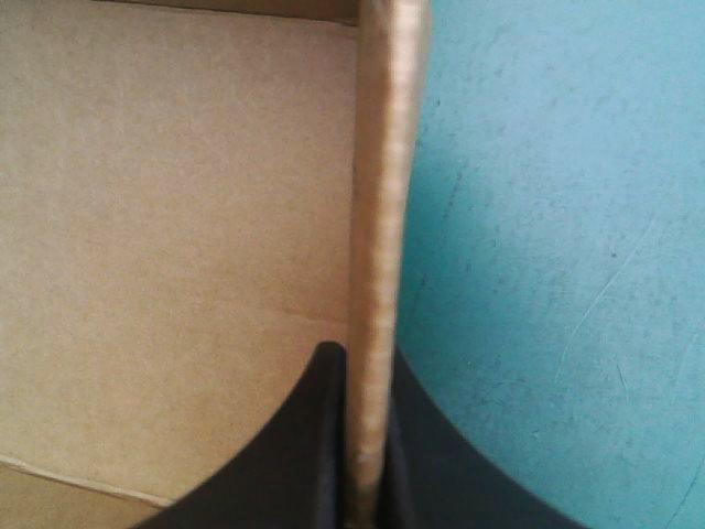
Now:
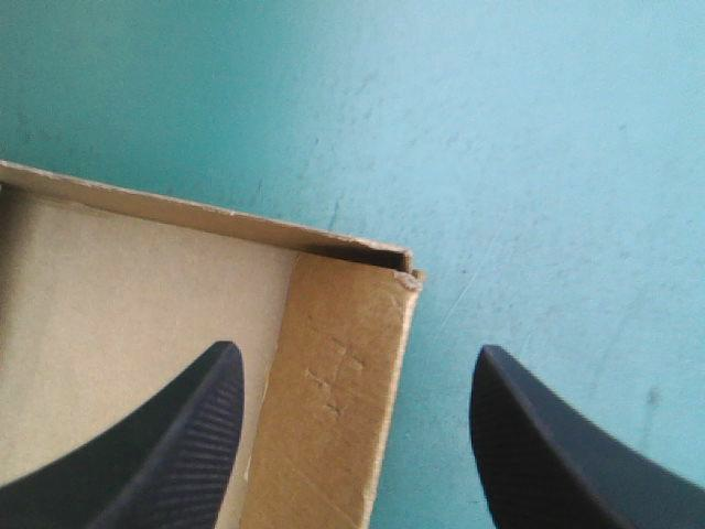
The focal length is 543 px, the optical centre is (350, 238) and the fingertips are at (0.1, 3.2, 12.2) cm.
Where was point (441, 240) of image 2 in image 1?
[585, 218]
